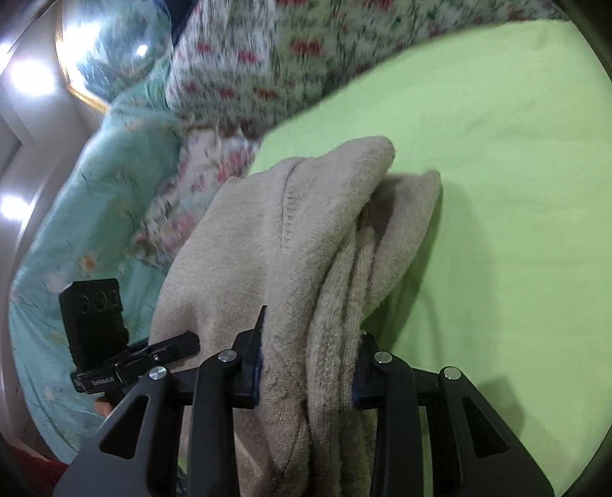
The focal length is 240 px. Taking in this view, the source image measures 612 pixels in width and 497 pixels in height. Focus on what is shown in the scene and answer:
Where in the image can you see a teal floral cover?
(77, 214)

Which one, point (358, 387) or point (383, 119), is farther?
point (383, 119)

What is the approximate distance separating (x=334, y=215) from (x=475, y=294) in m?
0.092

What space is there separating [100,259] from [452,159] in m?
0.690

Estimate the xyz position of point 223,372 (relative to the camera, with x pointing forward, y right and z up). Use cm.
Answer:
(7.1, -2.7, -4.1)

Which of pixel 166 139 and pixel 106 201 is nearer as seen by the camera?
pixel 106 201

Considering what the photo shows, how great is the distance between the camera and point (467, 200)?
128 millimetres

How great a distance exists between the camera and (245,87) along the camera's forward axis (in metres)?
0.378

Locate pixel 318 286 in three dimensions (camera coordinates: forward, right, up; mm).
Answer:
(87, 6, -12)

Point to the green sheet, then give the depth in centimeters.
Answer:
(497, 191), 11.1 centimeters

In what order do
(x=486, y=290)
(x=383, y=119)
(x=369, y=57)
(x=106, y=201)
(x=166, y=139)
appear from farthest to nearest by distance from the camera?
(x=166, y=139) → (x=106, y=201) → (x=369, y=57) → (x=383, y=119) → (x=486, y=290)

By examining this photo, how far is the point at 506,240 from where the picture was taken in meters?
0.100

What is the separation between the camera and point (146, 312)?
0.523 m

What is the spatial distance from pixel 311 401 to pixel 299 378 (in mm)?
10

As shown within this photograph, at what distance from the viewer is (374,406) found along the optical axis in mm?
64

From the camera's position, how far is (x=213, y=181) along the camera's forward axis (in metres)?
0.503

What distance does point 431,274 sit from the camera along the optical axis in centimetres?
13.2

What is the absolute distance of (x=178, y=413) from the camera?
0.061 meters
